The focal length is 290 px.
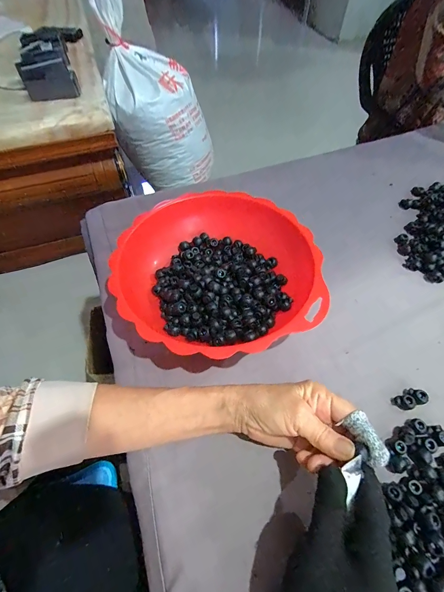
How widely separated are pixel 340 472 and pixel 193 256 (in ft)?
0.993

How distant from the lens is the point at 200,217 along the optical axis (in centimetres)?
42.6

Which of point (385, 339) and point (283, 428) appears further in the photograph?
point (385, 339)

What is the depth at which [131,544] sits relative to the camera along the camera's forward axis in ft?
1.212

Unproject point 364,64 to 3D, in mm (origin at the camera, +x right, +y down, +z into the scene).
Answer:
(400, -649, 827)

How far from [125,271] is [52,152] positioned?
0.725 m

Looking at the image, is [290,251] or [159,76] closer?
[290,251]

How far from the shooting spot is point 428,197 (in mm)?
504

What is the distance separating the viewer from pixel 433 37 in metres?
0.577

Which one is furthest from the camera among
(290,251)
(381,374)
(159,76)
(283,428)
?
(159,76)

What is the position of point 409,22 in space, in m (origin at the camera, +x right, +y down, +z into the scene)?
(0.436, -0.635, 0.686)

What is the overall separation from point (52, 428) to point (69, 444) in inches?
0.85

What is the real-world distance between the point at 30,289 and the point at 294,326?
4.032 feet

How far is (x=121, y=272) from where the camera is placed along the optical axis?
34.8cm

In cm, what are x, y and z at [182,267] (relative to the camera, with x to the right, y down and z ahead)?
(-5.4, -4.0, 40.8)

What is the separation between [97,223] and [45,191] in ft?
2.040

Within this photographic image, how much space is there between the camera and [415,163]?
0.590m

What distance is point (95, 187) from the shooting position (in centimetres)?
102.3

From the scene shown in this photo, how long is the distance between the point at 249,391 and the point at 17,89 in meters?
1.145

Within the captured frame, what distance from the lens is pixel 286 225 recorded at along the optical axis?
394 mm

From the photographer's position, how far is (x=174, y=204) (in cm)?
41.1

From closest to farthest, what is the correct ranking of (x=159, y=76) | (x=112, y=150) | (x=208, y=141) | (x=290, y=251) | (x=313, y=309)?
(x=313, y=309) → (x=290, y=251) → (x=112, y=150) → (x=159, y=76) → (x=208, y=141)
